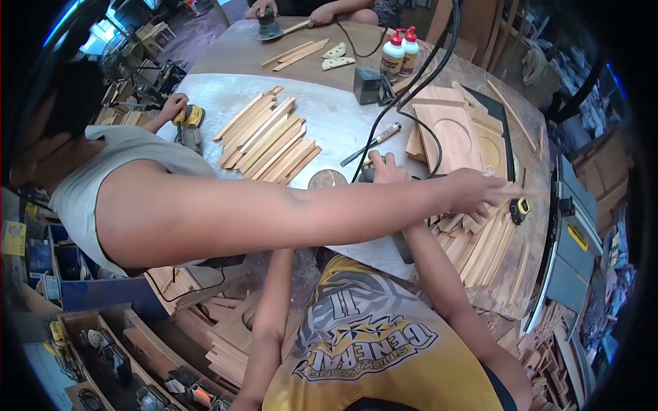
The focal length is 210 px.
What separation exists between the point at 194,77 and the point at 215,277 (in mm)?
1083

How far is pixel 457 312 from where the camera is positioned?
0.294 meters

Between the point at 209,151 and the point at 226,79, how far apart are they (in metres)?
0.334

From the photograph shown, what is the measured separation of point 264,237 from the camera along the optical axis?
0.234 m

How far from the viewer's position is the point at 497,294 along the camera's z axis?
467 millimetres

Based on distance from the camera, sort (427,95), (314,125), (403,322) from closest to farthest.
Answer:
(403,322) < (427,95) < (314,125)

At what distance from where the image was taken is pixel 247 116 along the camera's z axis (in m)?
0.599

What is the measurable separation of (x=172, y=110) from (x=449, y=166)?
82.7cm

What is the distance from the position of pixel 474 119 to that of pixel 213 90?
3.223ft

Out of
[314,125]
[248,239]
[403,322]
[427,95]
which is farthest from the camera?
[314,125]

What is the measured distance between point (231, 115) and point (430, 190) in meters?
0.677

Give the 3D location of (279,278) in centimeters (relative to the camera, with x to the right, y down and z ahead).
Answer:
(-9.0, 13.9, 45.2)

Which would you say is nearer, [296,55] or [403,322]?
[403,322]

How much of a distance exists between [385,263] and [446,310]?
231 millimetres

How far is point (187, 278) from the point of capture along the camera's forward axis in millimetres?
903

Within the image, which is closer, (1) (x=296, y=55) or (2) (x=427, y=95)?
(2) (x=427, y=95)

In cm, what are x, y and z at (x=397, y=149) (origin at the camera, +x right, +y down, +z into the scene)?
(22.2, -19.2, 55.9)

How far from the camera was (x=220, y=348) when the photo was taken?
0.857 meters

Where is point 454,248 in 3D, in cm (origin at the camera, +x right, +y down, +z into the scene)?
(36.1, 8.8, 48.4)

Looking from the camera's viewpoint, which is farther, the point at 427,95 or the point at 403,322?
the point at 427,95

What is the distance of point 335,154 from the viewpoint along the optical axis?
1.922 feet

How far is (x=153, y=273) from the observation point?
893 millimetres

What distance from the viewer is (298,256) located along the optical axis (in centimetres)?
140.2
